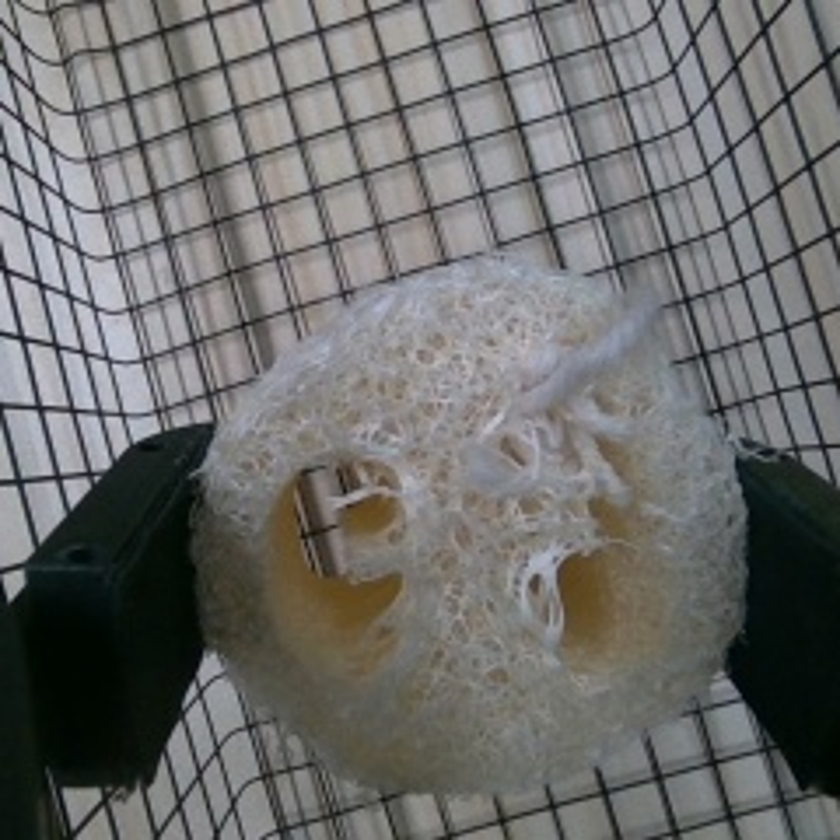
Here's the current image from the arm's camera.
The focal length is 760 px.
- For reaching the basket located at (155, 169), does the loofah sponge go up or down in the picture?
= up
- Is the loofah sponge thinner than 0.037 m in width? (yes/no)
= No
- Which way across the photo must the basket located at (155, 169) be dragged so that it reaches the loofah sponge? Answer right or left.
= right
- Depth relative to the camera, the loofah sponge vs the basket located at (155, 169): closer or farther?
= closer
